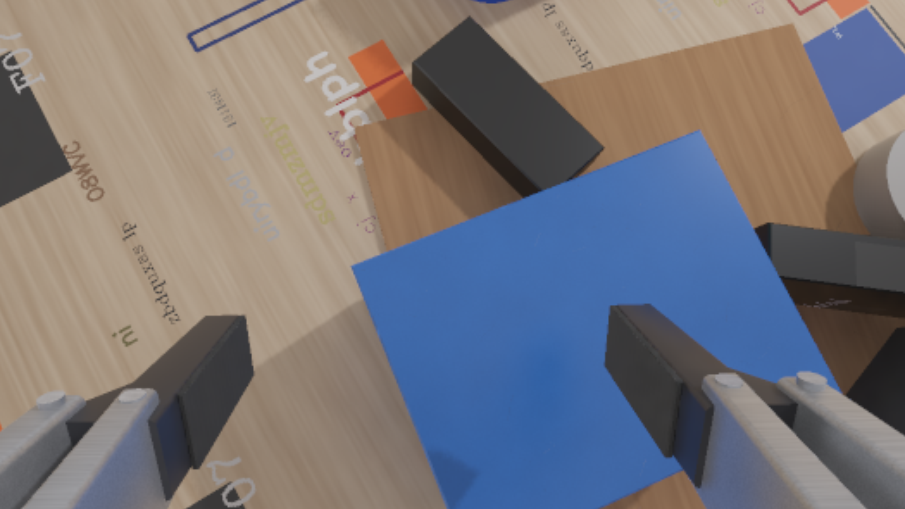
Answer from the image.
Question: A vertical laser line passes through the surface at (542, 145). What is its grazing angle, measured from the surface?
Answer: Approx. 90°.

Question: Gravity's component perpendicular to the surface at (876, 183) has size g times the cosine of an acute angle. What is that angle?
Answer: Approx. 90°.

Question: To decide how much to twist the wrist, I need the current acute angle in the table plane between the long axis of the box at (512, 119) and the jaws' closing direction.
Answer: Approx. 49°.

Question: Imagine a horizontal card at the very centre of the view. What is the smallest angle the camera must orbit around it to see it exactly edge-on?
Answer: Approx. 75°.

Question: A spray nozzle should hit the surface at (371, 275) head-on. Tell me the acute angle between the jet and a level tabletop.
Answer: Approx. 90°.

